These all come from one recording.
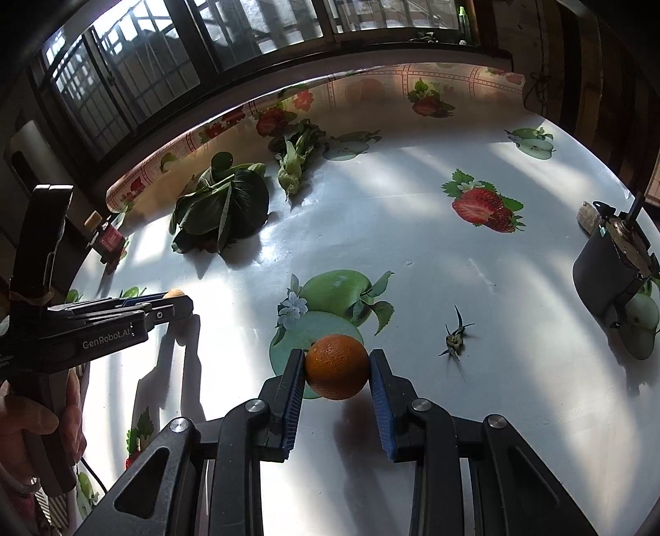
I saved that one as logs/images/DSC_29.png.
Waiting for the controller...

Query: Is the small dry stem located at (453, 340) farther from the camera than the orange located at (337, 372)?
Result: yep
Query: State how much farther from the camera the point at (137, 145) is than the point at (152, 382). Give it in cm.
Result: 80.1 cm
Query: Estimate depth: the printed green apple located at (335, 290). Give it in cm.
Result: 17.5 cm
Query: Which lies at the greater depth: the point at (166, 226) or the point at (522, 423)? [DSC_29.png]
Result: the point at (166, 226)
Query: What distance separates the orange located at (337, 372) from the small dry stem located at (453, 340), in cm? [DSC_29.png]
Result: 7.5 cm
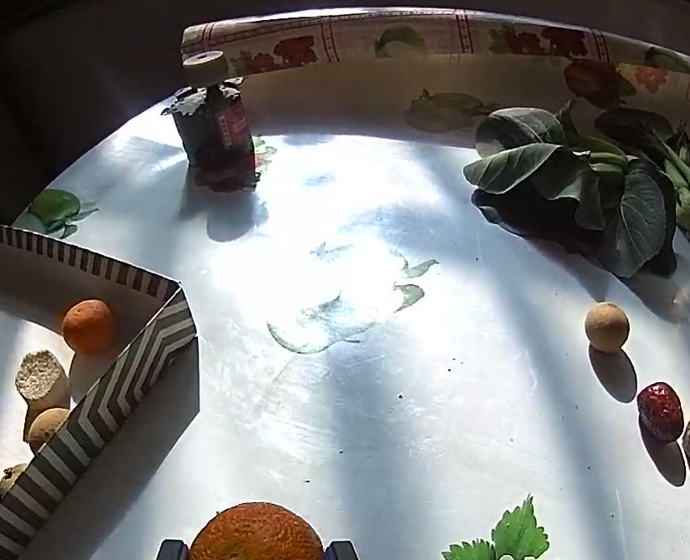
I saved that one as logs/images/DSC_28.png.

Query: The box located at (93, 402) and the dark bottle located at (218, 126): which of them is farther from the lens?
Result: the dark bottle
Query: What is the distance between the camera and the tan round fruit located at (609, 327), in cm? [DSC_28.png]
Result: 22.9 cm
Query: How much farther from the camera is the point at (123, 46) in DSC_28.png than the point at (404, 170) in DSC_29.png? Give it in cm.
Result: 119.1 cm
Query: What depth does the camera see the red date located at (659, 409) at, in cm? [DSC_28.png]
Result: 19.7 cm
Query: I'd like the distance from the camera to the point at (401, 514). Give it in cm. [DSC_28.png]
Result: 18.7 cm
